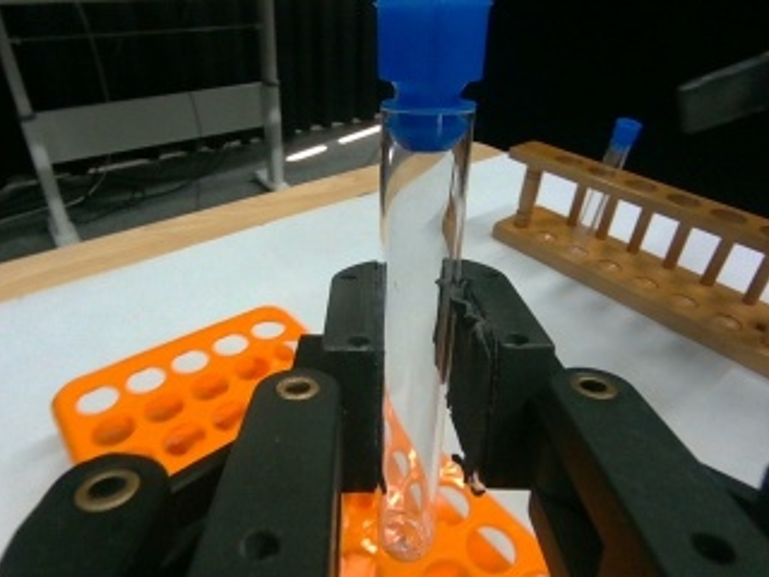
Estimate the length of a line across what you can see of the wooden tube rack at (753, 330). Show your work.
Physical size ≈ 8.9 cm
Edges: (653, 315), (694, 195)
Size in the image = √((694 - 653)² + (315 - 195)²) = 127 px
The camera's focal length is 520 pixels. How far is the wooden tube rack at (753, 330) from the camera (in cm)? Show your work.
Depth = focal length × physical size / size in the image = 520 × 8.9 / 127 = 36.4 cm
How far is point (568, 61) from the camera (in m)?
1.185
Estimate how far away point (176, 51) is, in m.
1.923
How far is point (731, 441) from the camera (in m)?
0.295
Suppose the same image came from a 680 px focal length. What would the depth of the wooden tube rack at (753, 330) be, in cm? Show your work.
Depth = focal length × physical size / size in the image = 680 × 8.9 / 127 = 47.7 cm
